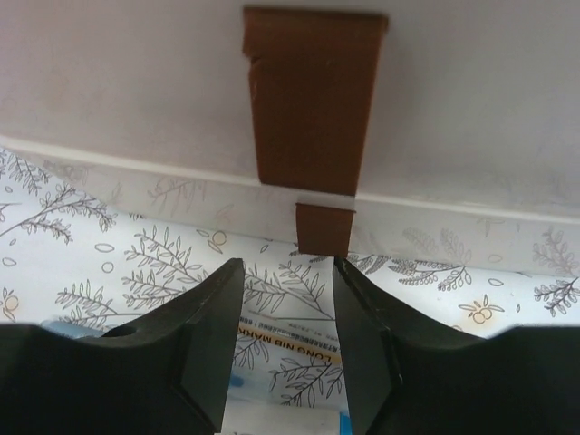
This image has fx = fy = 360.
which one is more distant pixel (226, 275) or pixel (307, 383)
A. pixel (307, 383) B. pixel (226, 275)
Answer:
A.
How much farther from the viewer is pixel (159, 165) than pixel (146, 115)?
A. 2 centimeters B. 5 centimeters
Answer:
A.
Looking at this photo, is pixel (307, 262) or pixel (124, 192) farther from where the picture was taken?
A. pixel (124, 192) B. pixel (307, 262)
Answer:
B.
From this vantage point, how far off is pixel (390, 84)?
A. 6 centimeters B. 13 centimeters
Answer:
A.
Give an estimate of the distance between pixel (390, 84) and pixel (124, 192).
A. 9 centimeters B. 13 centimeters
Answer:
B.
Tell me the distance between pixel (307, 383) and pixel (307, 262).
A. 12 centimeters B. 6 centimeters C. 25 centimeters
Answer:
B.
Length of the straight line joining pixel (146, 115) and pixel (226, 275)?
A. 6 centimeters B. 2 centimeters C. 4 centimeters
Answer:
A.
